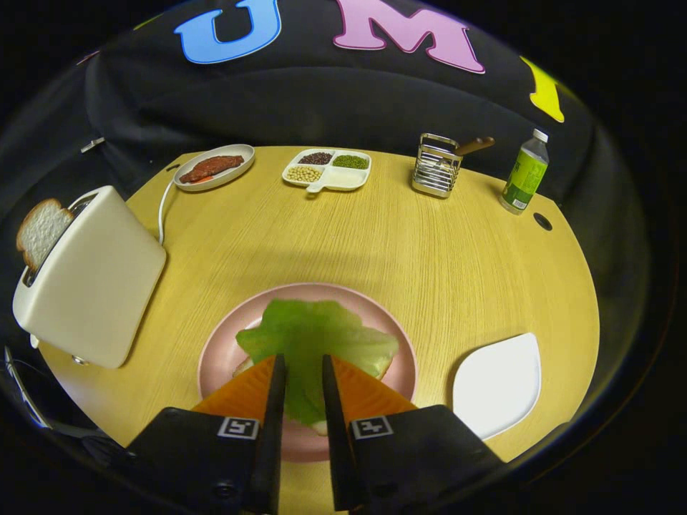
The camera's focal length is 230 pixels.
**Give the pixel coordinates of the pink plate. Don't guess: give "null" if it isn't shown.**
219,350

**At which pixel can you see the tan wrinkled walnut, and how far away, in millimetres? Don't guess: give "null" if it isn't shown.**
null

